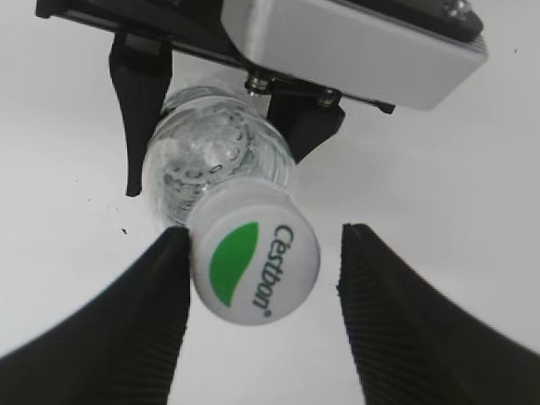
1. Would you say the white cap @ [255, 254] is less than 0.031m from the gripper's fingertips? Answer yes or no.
Yes
